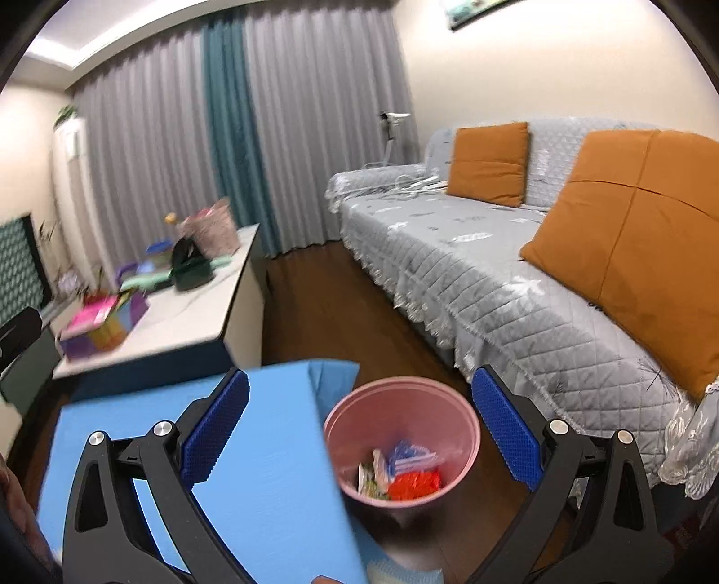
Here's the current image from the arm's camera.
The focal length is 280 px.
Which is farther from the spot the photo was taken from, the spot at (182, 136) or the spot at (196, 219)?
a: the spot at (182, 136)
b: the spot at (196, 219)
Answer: a
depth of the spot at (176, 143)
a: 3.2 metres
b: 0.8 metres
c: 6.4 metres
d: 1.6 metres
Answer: d
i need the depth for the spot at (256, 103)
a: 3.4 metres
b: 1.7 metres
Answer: b
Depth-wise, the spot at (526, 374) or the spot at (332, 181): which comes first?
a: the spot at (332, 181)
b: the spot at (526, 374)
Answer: b
